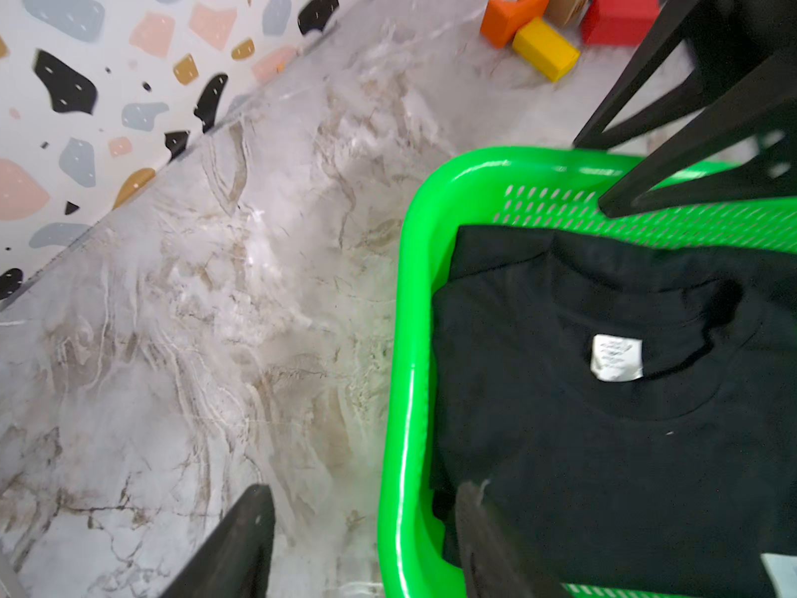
Aligning the TCP with the white sticker at pixel (616, 354) requires a shift to the right.
The black t-shirt at pixel (656, 478) is located 8.9 inches from the end effector's fingertips.
In this image, the depth of the white sticker at pixel (616, 354) is roughly 9.3 inches.
